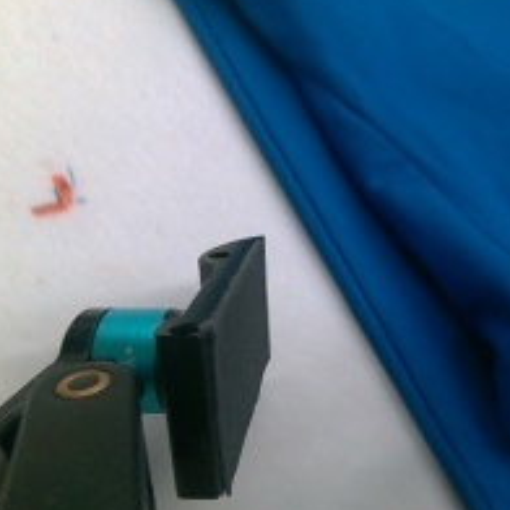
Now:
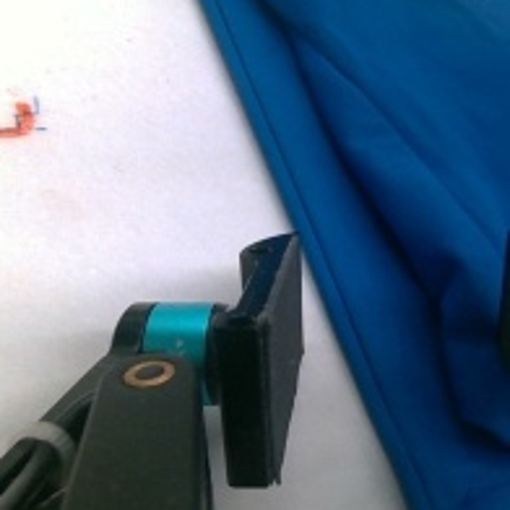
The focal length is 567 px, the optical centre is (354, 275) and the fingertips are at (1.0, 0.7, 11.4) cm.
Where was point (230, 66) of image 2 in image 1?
[243, 113]
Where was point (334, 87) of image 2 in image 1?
[346, 125]
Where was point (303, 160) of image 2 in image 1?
[325, 198]
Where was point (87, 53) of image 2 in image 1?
[107, 114]
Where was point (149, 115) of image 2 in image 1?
[177, 172]
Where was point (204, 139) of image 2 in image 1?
[231, 188]
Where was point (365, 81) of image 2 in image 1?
[372, 115]
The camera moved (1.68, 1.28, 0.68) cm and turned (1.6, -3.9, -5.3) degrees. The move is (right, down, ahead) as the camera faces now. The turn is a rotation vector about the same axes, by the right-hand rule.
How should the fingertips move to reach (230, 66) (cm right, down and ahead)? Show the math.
Same point in image 1: (243, 113)
Lens distortion: small
With the camera's turn undone = (243, 113) rotated by (-1.6, 3.9, 5.3) degrees = (298, 124)
Parallax in x = 298 - 230 = 68 px
Pixels from centre = 298 - 354 = -56 px
Depth = (focal length * move right - pixels from centre * move ahead) / parallax = (567 * 1.68 - (-56) * 0.68) / 68 = (952.56 - (-38.08)) / 68 = 990.64 / 68 = 14.6 cm
Right of the camera = (x - centre x) * depth / focal length = (230 - 354) * 14.6 / 567 = -3.2 cm
Down from the camera = (y - centre y) * depth / focal length = (66 - 275) * 14.6 / 567 = -5.4 cm
Offset = (right, down, depth) - fingertips = (-3.2, -5.4, 14.6) - (1.0, 0.7, 11.4) = (-4.2, -6.1, 3.2) cm
Is that point where the fingertips would close? no
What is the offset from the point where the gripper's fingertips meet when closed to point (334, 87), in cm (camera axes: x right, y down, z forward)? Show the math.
Same point in image 1: (346, 125)
Lens distortion: small
With the camera's turn undone = (346, 125) rotated by (-1.6, 3.9, 5.3) degrees = (398, 143)
Parallax in x = 398 - 334 = 64 px
Pixels from centre = 398 - 354 = 44 px
Depth = (focal length * move right - pixels from centre * move ahead) / parallax = (567 * 1.68 - 44 * 0.68) / 64 = (952.56 - 29.92) / 64 = 922.64 / 64 = 14.4 cm
Right of the camera = (x - centre x) * depth / focal length = (334 - 354) * 14.4 / 567 = -0.5 cm
Down from the camera = (y - centre y) * depth / focal length = (87 - 275) * 14.4 / 567 = -4.8 cm
Offset = (right, down, depth) - fingertips = (-0.5, -4.8, 14.4) - (1.0, 0.7, 11.4) = (-1.5, -5.5, 3.0) cm
Is that point where the fingertips would close? no
